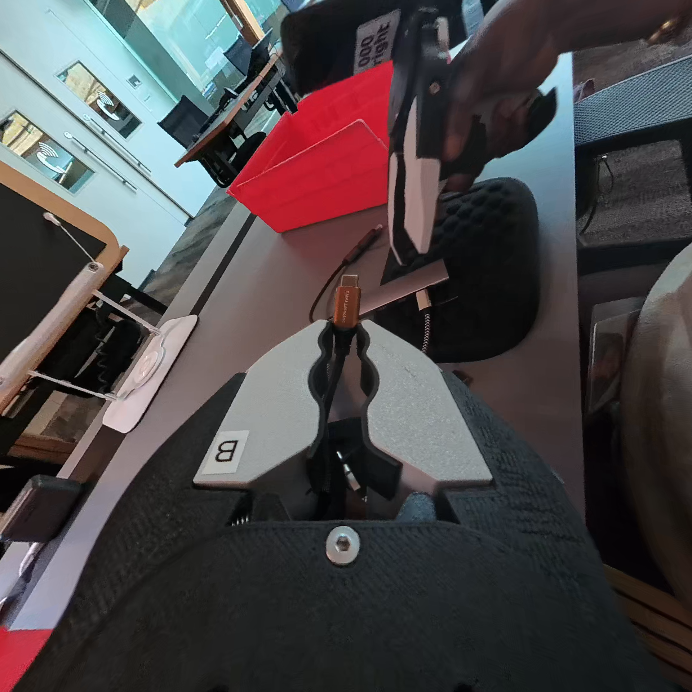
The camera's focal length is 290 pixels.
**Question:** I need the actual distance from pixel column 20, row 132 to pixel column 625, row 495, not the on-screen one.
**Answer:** Measured point to point, pixel column 20, row 132 and pixel column 625, row 495 are 5.563 meters apart.

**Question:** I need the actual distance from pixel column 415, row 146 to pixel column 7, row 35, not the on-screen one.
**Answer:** Measured point to point, pixel column 415, row 146 and pixel column 7, row 35 are 5.871 meters apart.

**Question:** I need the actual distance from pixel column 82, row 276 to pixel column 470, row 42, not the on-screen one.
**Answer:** Measured point to point, pixel column 82, row 276 and pixel column 470, row 42 are 0.538 meters apart.

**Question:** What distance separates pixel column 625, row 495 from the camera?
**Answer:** The distance from the camera to pixel column 625, row 495 is 0.184 meters.

